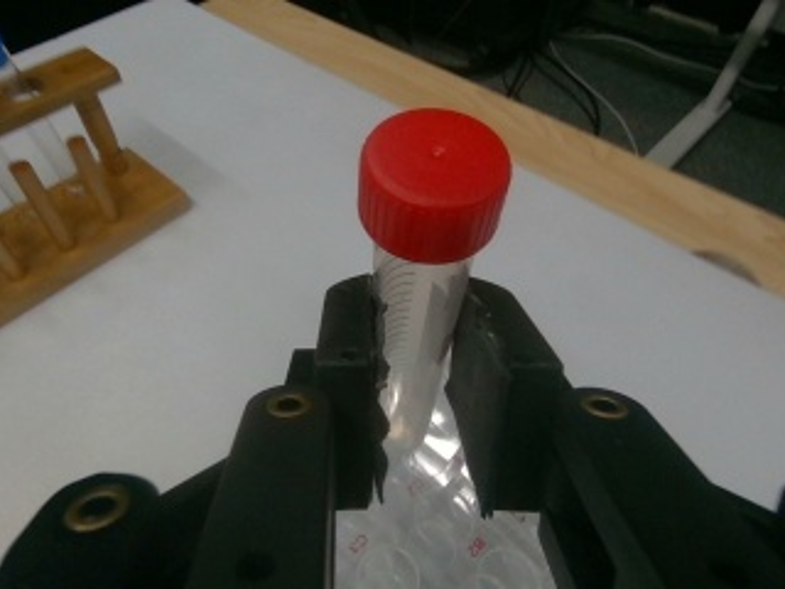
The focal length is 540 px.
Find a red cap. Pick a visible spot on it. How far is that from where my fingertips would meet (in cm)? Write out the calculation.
Where the fingertips would meet: pixel (404, 325), depth: about 11.2 cm
Red cap: pixel (432, 160), depth: about 5.8 cm
Ahead = object depth - fingertip depth = 5.8 - 11.2 = -5.4 cm
Right of the fingertips: about -0.1 cm
Down from the fingertips: about -2.1 cm
Total distance = sqrt(ahead^2 + right^2 + down^2) = sqrt((-5.4)^2 + (-0.1)^2 + (-2.1)^2) = 5.8 cm
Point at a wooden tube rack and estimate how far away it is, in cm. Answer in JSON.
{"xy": [118, 200], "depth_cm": 32.4}
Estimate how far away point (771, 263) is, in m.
0.339
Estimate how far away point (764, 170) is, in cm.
132.7
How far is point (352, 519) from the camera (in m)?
0.213
